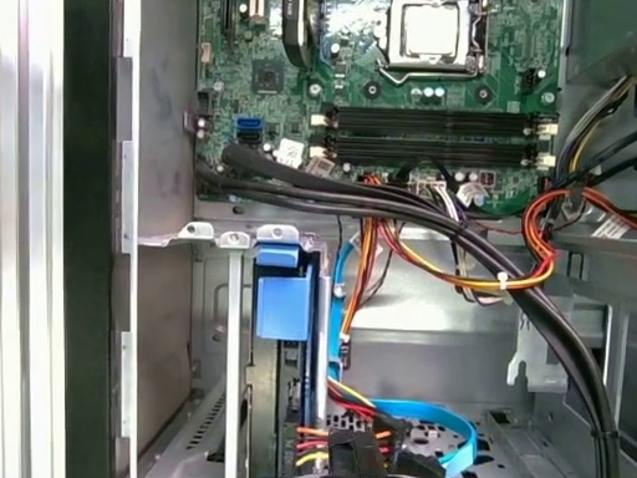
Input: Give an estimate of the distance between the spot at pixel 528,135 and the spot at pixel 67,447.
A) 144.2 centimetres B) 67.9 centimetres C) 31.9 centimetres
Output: C)
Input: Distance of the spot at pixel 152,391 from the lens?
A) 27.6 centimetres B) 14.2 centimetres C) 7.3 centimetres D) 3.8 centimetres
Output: A)
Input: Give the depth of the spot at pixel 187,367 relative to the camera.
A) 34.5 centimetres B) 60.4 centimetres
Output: A)
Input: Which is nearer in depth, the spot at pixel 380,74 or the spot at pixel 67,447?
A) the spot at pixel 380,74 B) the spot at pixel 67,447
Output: B)
